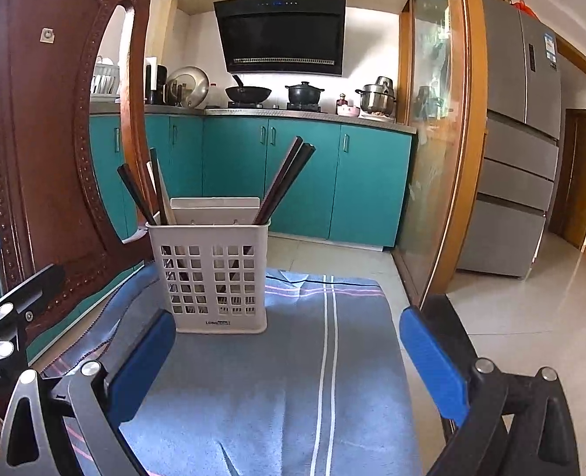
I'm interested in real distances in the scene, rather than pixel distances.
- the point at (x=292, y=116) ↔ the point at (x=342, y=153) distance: 36cm.
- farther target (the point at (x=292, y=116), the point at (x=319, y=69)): The point at (x=319, y=69).
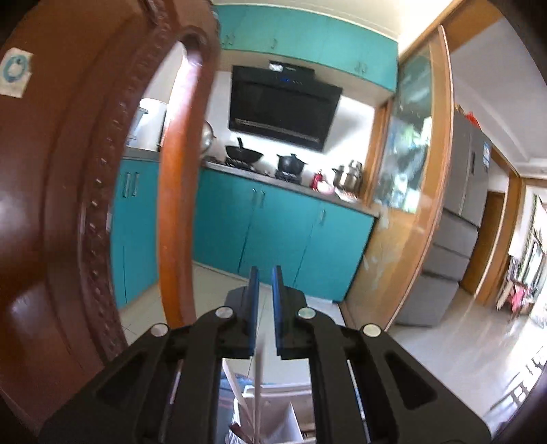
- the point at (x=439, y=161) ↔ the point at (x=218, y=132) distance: 179cm.
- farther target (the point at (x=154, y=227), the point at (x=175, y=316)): The point at (x=154, y=227).
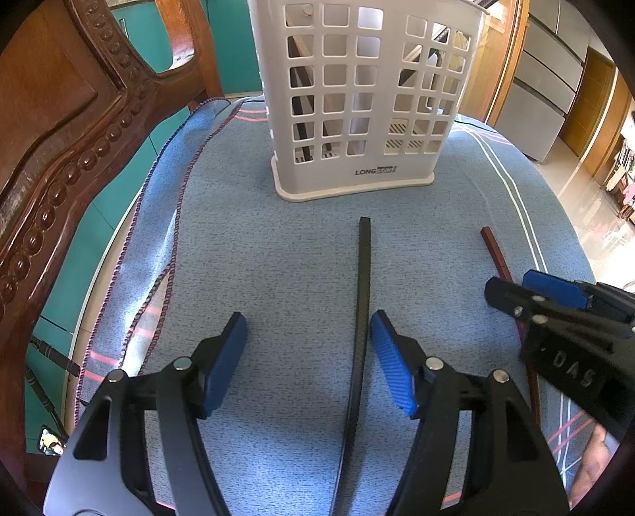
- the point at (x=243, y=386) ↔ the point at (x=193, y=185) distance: 14cm.
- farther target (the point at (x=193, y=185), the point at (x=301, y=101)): The point at (x=193, y=185).
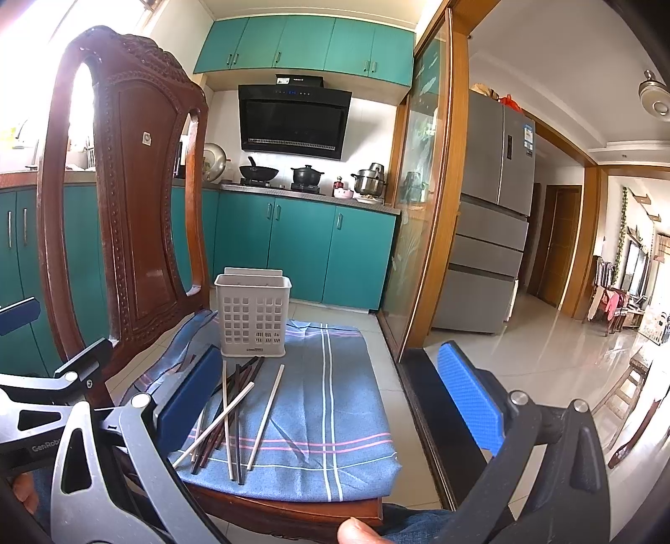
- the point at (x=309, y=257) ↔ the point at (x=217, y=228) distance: 72cm.
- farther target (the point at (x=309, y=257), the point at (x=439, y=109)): The point at (x=309, y=257).
